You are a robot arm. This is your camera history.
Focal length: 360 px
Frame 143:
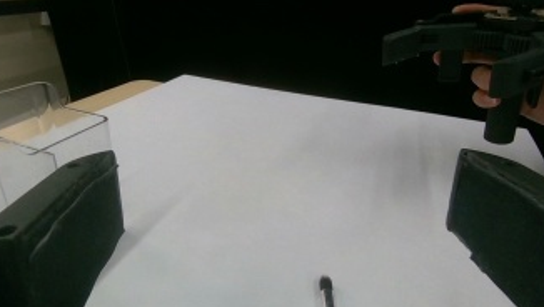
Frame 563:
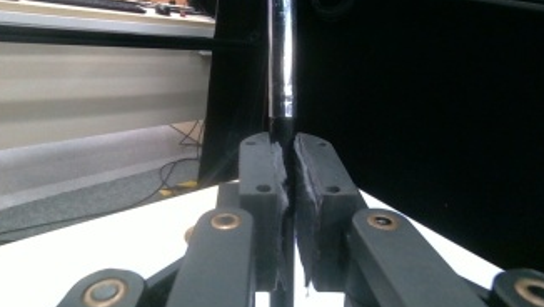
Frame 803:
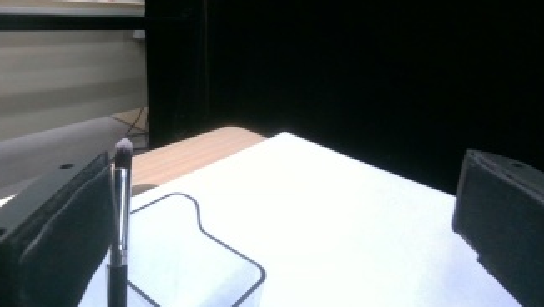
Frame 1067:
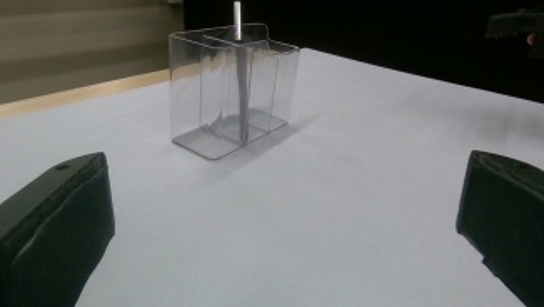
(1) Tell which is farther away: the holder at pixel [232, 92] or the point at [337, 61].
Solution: point at [337, 61]
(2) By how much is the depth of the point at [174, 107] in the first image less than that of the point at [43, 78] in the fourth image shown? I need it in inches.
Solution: 37.4
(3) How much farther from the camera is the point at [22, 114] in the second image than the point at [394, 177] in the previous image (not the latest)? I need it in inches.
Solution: 29.3
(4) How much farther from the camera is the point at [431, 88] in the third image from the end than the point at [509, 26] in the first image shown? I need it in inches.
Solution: 32.8
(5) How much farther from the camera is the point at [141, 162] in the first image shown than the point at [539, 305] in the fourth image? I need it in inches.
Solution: 10.6
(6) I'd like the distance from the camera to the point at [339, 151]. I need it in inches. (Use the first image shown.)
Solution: 15.3
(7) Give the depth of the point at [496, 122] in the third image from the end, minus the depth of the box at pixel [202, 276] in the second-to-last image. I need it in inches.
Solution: 32.7
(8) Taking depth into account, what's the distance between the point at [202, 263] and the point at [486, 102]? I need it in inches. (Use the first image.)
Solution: 10.6
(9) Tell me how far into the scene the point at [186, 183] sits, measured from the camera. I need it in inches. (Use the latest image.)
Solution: 11.4
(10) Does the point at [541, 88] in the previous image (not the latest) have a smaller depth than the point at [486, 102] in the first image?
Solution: No.
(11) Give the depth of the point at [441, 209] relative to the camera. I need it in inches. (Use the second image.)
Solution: 45.7
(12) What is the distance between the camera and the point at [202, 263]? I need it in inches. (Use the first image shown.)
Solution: 9.2
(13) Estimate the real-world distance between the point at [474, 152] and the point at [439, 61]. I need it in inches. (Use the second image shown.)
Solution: 11.2
